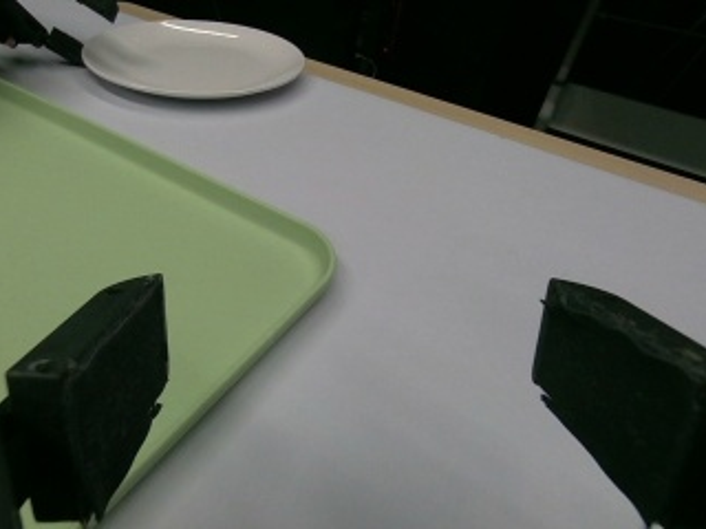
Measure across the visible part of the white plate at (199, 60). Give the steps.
True size ≈ 19.5 cm
Edges: (84, 59), (303, 59)
Apparent size = 303 - 84 = 219 px
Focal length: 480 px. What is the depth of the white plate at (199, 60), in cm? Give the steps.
Depth = focal length * true size / apparent size = 480 * 19.5 / 219 = 42.7 cm
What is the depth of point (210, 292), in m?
0.237
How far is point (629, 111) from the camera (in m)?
1.487
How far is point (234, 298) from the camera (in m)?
0.235
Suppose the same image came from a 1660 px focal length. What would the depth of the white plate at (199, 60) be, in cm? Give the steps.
Depth = focal length * true size / apparent size = 1660 * 19.5 / 219 = 147.8 cm
